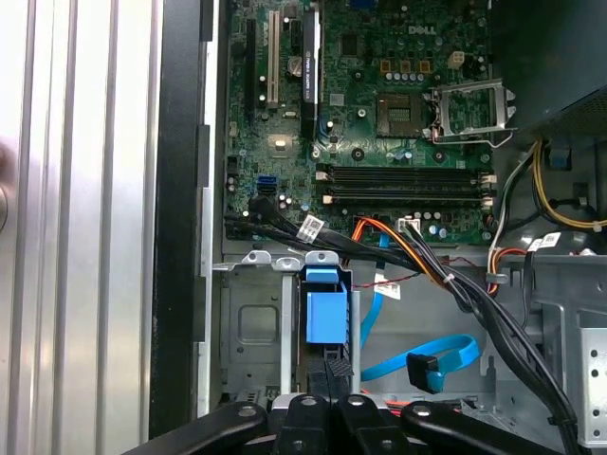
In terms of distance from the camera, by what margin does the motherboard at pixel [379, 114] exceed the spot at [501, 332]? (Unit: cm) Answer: 10.0 cm
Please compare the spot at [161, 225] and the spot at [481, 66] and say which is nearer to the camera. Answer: the spot at [161, 225]
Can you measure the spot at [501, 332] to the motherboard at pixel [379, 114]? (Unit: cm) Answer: 20.9 cm
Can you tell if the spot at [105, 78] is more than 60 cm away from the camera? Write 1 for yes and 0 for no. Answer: 0
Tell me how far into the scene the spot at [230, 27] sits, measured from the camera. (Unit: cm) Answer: 34.9 cm
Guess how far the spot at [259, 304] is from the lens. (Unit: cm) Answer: 34.7 cm
